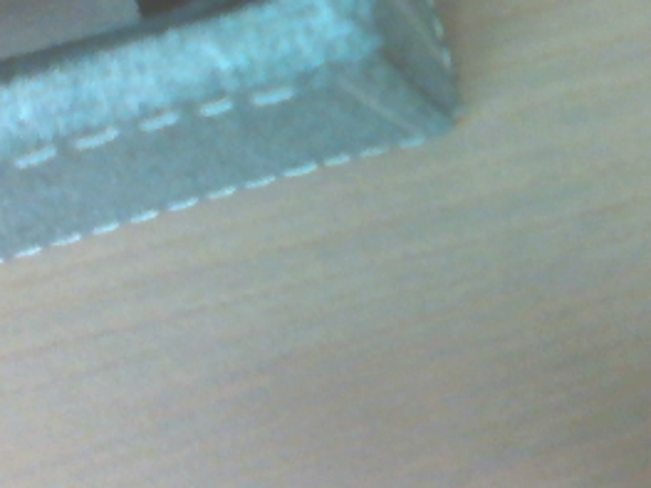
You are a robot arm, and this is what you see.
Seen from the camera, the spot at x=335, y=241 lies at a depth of 169 millimetres.
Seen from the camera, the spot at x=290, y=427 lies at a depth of 170 millimetres.
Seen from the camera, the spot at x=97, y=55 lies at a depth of 98 millimetres.
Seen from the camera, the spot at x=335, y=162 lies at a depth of 169 millimetres.
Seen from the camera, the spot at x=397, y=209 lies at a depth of 168 millimetres.
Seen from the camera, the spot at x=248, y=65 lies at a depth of 98 millimetres.
